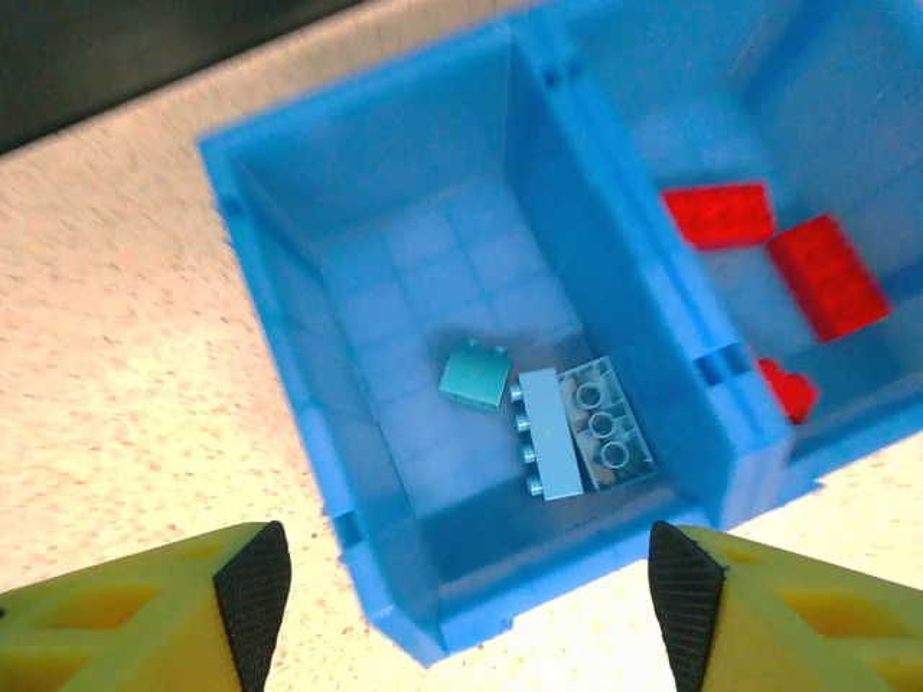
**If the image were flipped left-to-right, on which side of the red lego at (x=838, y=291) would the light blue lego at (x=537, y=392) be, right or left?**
right

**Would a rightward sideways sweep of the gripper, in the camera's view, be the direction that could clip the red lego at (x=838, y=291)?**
yes

